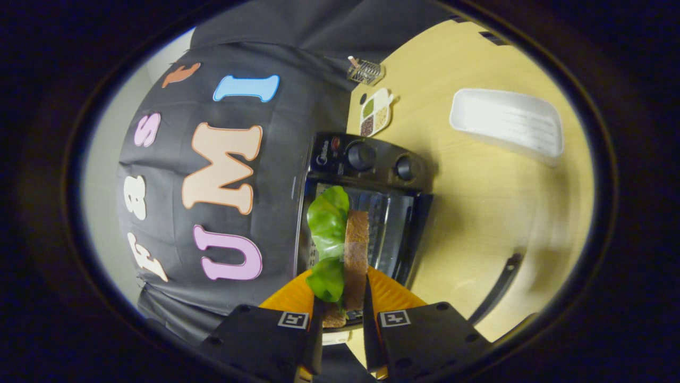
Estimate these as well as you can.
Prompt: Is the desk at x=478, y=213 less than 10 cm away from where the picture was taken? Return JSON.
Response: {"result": false}

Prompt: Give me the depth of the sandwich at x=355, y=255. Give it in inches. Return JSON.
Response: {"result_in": 4.5}

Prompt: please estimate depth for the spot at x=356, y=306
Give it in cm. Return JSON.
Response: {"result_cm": 10.0}

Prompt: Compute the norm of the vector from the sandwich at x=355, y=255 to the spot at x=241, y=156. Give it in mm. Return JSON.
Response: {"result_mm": 617}

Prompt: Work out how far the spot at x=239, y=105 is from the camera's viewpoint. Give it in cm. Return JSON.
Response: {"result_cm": 50.2}

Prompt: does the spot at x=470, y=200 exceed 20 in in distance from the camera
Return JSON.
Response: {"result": false}

